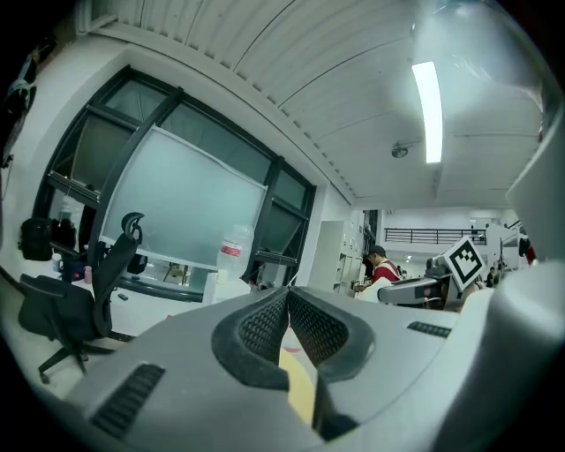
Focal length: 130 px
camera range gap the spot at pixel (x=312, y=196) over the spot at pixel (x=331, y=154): 0.48 metres
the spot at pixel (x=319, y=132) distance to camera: 1.66 metres
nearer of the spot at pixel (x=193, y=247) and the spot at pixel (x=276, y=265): The spot at pixel (x=193, y=247)
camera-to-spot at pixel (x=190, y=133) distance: 1.21 metres
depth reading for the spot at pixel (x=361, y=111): 1.16 metres
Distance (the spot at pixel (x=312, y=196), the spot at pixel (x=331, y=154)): 0.83 metres
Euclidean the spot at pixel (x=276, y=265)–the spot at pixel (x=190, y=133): 2.50 metres
